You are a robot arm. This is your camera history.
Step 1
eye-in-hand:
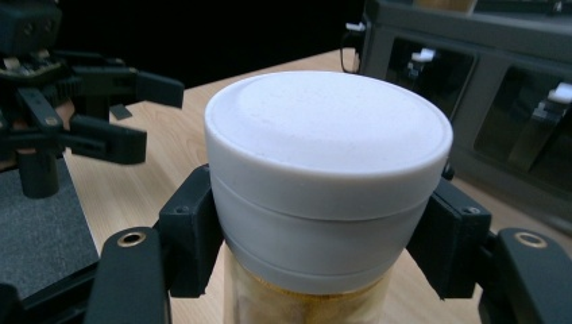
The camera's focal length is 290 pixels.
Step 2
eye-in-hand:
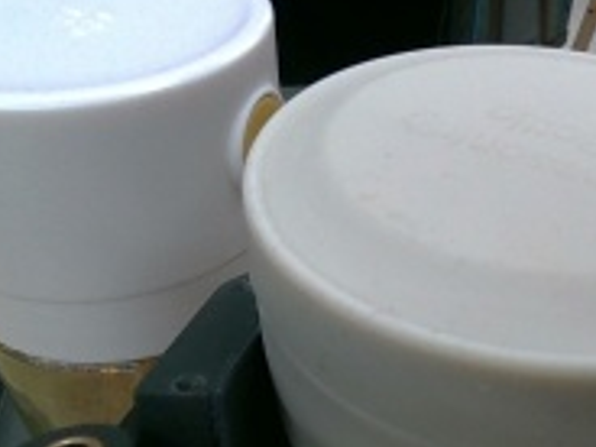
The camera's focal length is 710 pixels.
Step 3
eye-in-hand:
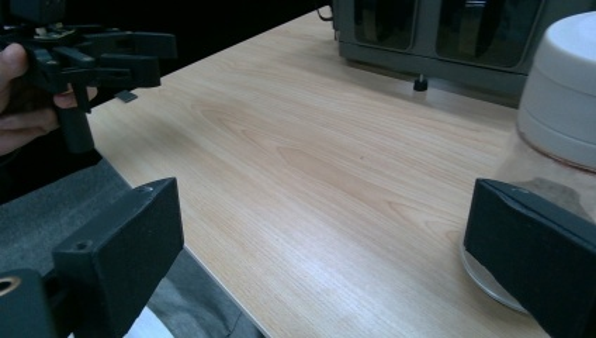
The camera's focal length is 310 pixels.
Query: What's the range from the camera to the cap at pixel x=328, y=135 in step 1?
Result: 0.060 m.
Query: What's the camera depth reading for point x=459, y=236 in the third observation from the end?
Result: 0.068 m.
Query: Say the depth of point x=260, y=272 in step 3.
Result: 0.216 m.
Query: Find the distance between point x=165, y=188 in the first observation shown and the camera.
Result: 0.310 m.
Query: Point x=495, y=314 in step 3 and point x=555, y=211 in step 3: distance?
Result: 0.128 m.
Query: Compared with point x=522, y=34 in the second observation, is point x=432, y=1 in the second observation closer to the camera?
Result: Yep.
